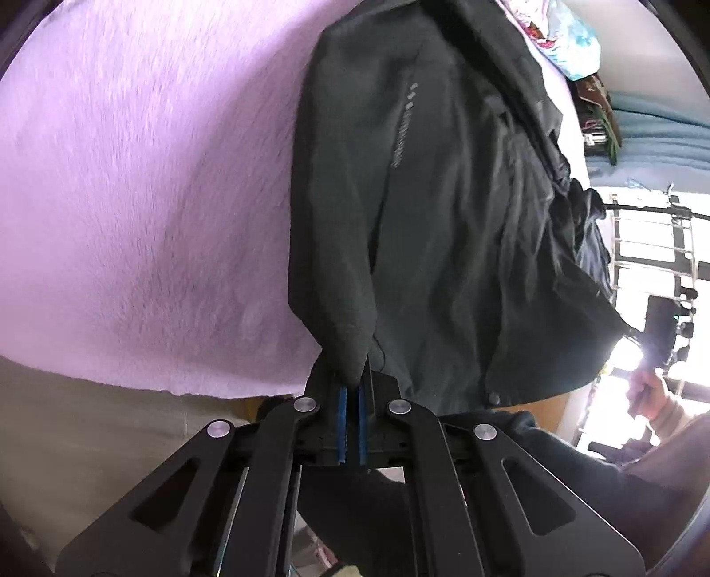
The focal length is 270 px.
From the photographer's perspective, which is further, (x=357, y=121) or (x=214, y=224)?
(x=357, y=121)

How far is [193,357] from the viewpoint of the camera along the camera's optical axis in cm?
14.4

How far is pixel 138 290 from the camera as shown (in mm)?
116

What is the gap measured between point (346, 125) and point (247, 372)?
0.570ft

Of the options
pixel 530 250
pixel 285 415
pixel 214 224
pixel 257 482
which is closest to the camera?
pixel 257 482

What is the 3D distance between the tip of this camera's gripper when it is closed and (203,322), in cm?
9.0

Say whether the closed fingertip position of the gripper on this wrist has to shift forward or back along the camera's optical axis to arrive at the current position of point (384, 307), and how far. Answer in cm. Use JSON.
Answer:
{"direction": "forward", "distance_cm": 7.3}

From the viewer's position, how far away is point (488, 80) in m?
0.241

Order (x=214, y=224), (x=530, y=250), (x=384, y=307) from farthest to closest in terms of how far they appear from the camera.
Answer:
(x=530, y=250)
(x=384, y=307)
(x=214, y=224)

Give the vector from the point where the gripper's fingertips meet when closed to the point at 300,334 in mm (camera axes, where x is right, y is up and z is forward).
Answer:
(-34, 6, 45)

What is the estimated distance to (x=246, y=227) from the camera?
145 millimetres

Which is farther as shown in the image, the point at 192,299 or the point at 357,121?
the point at 357,121

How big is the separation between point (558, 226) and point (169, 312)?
588mm

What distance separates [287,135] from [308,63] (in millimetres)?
58

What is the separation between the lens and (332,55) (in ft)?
0.442

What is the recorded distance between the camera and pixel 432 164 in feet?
0.691

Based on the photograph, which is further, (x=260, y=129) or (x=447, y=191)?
(x=447, y=191)

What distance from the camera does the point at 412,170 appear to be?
202 mm

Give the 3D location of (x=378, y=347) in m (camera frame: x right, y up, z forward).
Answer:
(0.019, -0.043, 0.203)

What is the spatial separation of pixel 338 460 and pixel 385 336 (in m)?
0.145

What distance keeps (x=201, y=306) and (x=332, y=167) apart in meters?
0.108

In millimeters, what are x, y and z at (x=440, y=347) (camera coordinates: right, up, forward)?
(77, -50, 230)

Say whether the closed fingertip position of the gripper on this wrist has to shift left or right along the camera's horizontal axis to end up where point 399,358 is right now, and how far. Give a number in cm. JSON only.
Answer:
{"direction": "right", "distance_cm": 3.7}

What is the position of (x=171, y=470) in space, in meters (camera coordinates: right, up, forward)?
(-0.047, -0.046, 0.048)

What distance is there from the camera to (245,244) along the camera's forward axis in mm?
146

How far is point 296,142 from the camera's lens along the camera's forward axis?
0.141m

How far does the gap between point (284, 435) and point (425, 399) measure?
18.3cm
